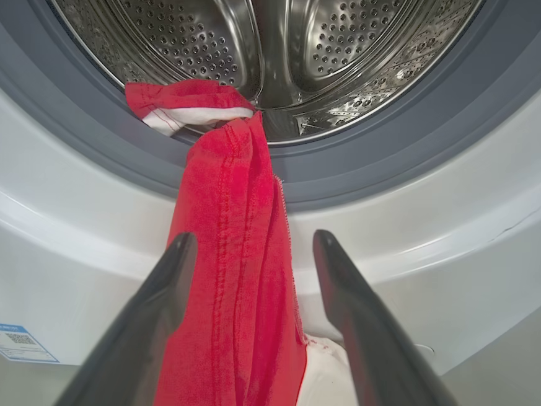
Comparing point 381,197 with the small blue label at 8,340, the object at greater depth is the small blue label at 8,340.
The range from the camera to point 17,379 is 38.1 centimeters.
The camera sees point 483,117 at a depth of 18.6 centimeters.
Relative to the camera, point 481,260 sits at a depth of 25.2 centimeters.
The segment joining the small blue label at 8,340 and point 37,68 has a length of 33.7 centimeters.
